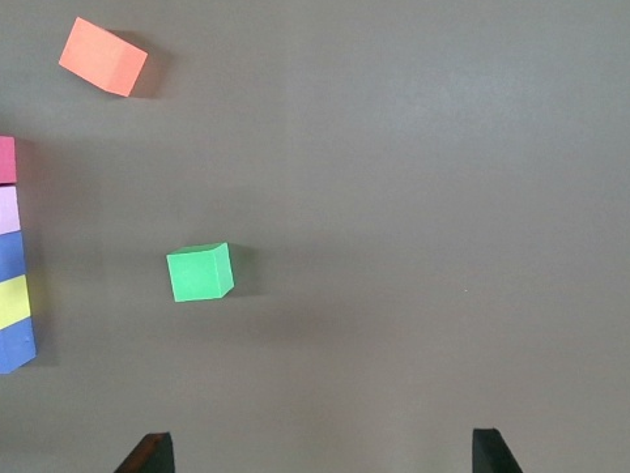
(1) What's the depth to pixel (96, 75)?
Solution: 24.1 inches
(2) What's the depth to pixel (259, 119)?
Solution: 25.9 inches
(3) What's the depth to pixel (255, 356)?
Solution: 27.9 inches
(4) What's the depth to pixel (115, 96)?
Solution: 26.5 inches
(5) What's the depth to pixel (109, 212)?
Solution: 27.5 inches
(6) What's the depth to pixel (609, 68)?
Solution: 23.5 inches
